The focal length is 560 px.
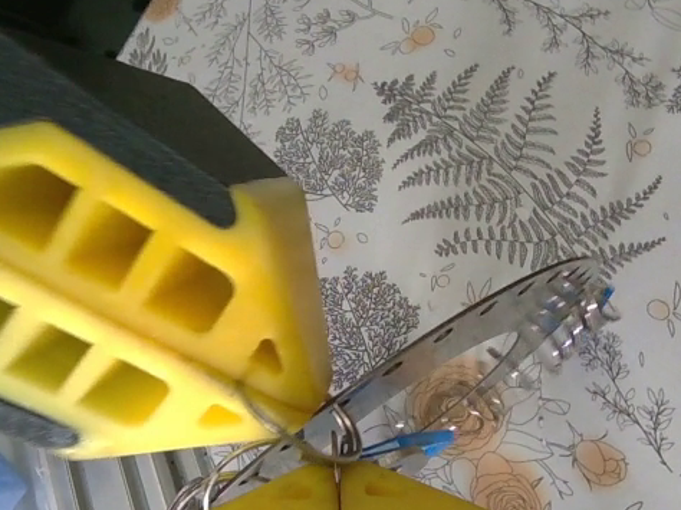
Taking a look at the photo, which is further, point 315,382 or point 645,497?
point 645,497

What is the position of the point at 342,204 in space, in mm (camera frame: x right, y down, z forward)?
(1, -25, 284)

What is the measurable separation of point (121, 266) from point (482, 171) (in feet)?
0.716

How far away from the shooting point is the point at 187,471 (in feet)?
0.887

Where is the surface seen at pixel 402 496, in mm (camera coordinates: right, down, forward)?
(9, 33, 75)

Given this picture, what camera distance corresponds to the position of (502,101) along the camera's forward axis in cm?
27.7

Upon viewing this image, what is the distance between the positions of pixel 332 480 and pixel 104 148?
0.055 meters

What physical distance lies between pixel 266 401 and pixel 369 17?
28.3 centimetres

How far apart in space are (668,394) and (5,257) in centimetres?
22.8

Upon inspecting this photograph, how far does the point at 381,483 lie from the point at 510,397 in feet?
0.543

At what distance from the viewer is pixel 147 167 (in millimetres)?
69

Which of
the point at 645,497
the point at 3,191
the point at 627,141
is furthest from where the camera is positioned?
the point at 627,141

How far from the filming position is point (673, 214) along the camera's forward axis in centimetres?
23.6

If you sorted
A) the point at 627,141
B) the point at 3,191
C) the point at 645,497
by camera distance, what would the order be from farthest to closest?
the point at 627,141, the point at 645,497, the point at 3,191

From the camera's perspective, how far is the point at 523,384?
0.230 m

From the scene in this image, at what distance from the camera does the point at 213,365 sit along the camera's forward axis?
8.1 centimetres

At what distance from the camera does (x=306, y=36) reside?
0.329 m

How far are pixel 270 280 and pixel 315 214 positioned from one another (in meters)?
0.210

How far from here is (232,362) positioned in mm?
82

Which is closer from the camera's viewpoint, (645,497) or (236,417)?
(236,417)

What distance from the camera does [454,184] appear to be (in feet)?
0.885

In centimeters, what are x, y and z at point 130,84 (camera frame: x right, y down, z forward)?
(-3.0, -2.4, 7.9)

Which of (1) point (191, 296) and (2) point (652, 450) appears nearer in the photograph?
(1) point (191, 296)
